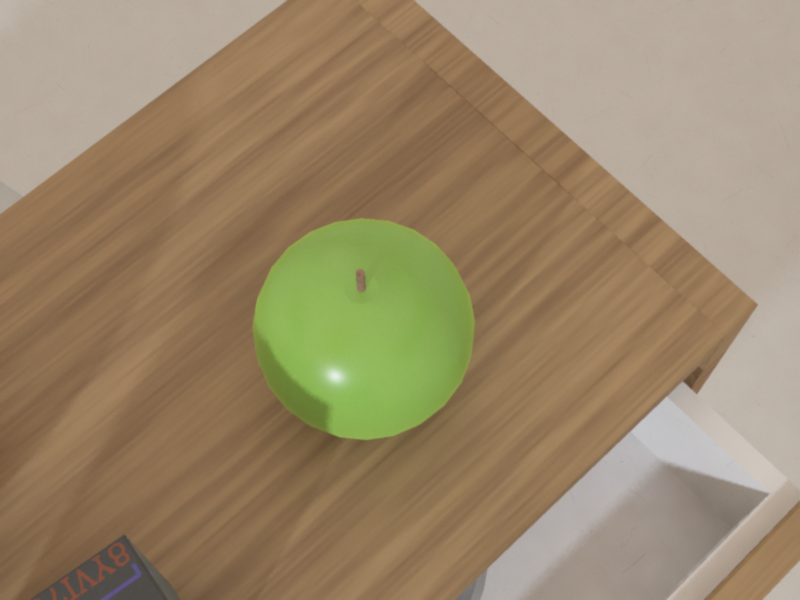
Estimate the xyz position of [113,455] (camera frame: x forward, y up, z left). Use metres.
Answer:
(0.387, -0.048, 0.088)

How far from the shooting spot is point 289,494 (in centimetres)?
38.2

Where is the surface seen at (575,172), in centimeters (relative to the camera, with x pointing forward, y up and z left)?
(42.5, 4.3, -5.9)

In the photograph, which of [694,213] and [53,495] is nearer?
[53,495]

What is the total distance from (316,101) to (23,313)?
0.122 m

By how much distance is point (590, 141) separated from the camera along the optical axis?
1.758 meters

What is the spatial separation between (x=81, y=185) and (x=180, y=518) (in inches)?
4.75

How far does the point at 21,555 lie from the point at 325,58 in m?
0.196

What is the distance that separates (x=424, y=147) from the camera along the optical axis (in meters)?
0.429

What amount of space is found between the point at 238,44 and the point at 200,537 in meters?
0.176

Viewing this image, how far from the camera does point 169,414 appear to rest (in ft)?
1.285

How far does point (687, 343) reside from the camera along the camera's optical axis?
401mm

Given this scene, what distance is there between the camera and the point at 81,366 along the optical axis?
39.8cm

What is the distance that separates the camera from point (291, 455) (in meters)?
0.387

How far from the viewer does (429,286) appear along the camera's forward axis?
349mm

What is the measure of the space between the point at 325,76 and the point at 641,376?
15.1cm

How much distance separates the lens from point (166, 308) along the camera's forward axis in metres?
0.406

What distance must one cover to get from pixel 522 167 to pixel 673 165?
136.7cm

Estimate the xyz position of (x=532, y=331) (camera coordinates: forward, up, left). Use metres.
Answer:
(0.403, -0.010, -0.042)

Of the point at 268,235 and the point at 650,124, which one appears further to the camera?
the point at 650,124

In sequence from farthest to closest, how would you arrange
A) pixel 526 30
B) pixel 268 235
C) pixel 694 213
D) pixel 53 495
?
pixel 526 30 → pixel 694 213 → pixel 268 235 → pixel 53 495

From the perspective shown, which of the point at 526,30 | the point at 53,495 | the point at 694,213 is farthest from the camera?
the point at 526,30
